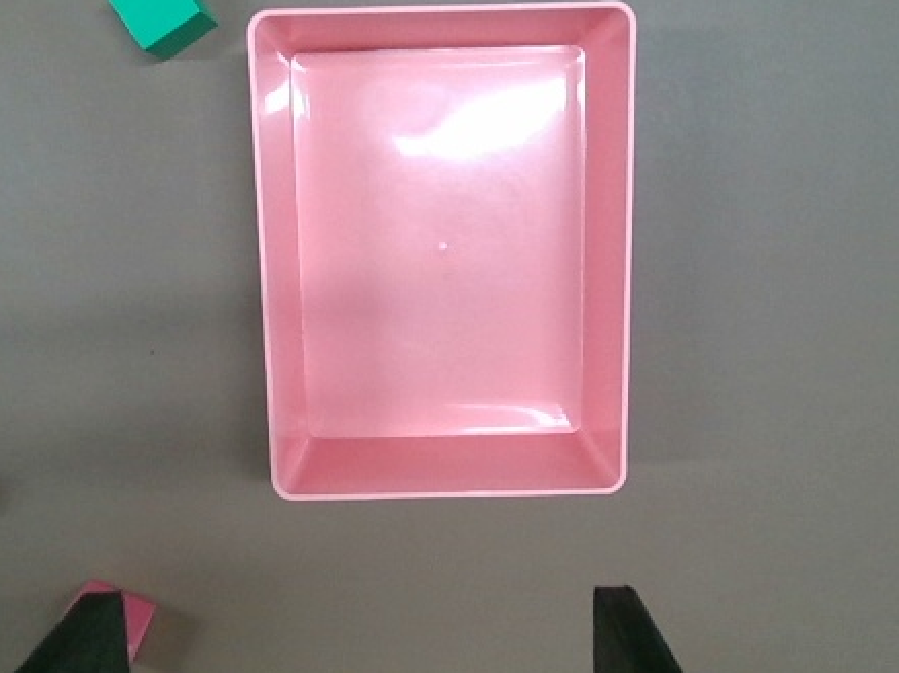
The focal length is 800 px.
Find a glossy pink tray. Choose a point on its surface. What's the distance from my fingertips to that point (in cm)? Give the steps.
Where the fingertips would meet: pixel (360, 600), depth ≈ 16.4 cm
Glossy pink tray: pixel (442, 148), depth ≈ 59.7 cm
Ahead = object depth - fingertip depth = 59.7 - 16.4 = 43.3 cm
Right of the fingertips ≈ 3.3 cm
Down from the fingertips ≈ -18.1 cm
Straight-line distance = √(ahead² + right² + down²) = √(43.3² + 3.3² + (-18.1)²) = 47.0 cm
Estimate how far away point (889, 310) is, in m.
0.616
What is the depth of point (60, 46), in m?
0.587
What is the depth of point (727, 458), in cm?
64.0
